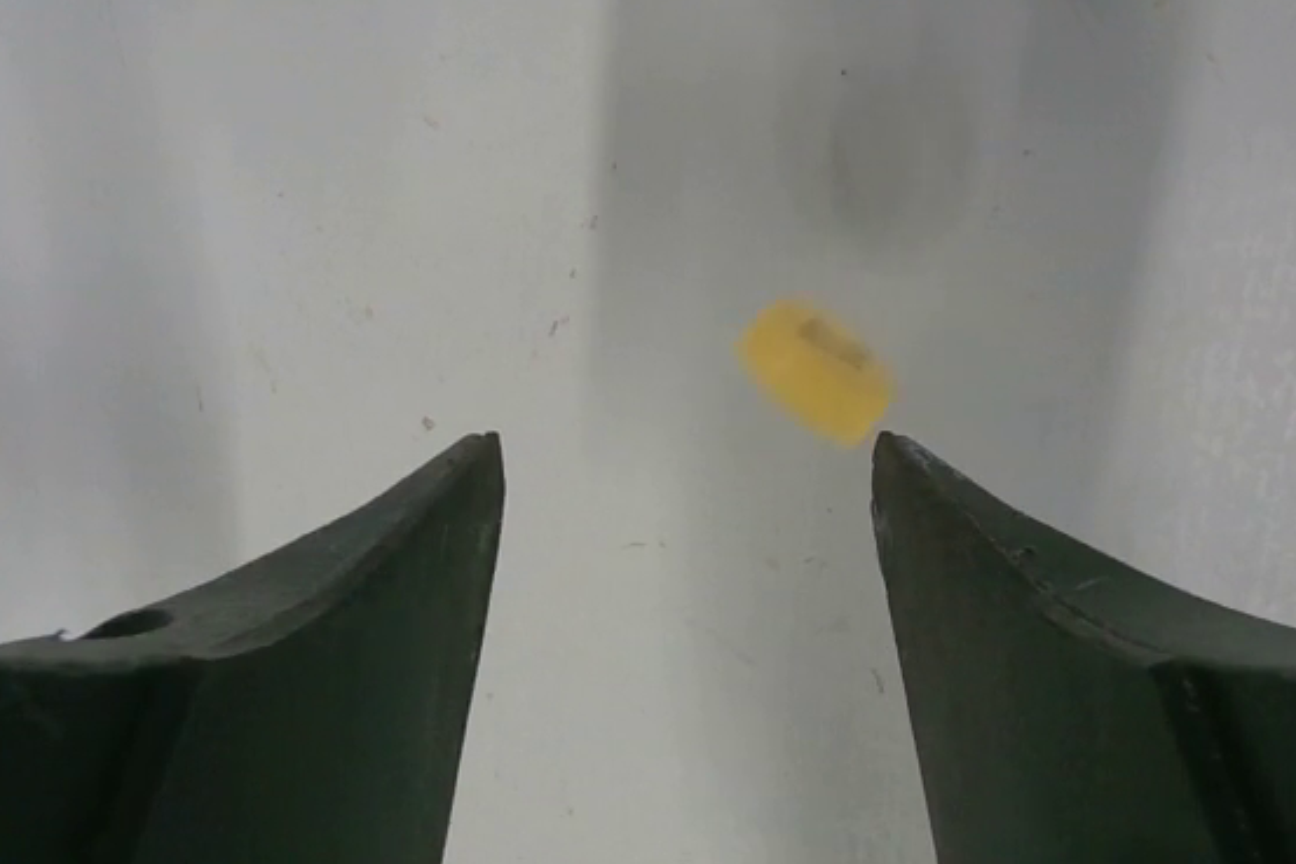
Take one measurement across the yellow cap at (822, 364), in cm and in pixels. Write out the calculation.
Real span ≈ 2.4 cm
Endpoints: (783, 404), (852, 335)
Span in the image = sqrt((852 - 783)^2 + (404 - 335)^2) = 98 px
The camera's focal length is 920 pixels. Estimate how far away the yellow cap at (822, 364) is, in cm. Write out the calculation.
Depth = focal length * real span / span in the image = 920 * 2.4 / 98 = 22.5 cm
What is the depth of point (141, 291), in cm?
31.8
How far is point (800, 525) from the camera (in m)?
0.222
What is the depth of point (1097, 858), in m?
0.072
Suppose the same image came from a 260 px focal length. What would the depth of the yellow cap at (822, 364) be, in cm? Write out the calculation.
Depth = focal length * real span / span in the image = 260 * 2.4 / 98 = 6.4 cm
